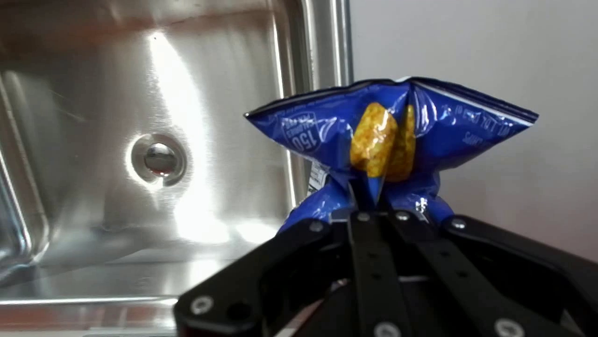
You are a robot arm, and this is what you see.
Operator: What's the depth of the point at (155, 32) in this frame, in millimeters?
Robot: 374 mm
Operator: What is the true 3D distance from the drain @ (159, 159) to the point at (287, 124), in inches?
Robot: 12.8 in
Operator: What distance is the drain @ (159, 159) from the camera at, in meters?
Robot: 0.424 m
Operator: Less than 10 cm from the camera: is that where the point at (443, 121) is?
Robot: no
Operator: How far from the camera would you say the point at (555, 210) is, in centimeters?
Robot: 27.8 cm
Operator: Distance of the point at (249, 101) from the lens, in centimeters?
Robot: 38.4 cm
